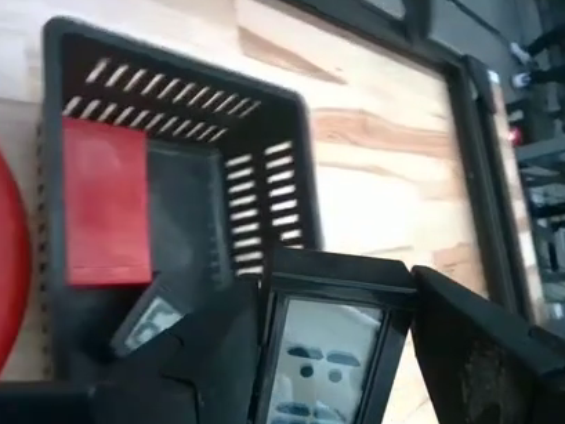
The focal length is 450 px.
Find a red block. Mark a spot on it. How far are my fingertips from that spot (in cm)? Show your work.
Where the fingertips would meet: pixel (338, 291), depth ≈ 11.0 cm
Red block: pixel (104, 206), depth ≈ 16.5 cm
Forward = object depth − fingertip depth = 16.5 − 11.0 = 5.5 cm
Right of the fingertips ≈ -8.1 cm
Down from the fingertips ≈ -2.2 cm
Total distance = √(forward² + right² + down²) = √(5.5² + (-8.1)² + (-2.2)²) = 10.0 cm
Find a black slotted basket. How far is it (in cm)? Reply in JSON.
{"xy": [177, 126], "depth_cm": 20.0}
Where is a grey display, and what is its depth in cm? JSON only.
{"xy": [325, 365], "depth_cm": 9.9}
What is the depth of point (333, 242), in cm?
29.4
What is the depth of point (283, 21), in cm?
29.6
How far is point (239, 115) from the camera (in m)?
0.21
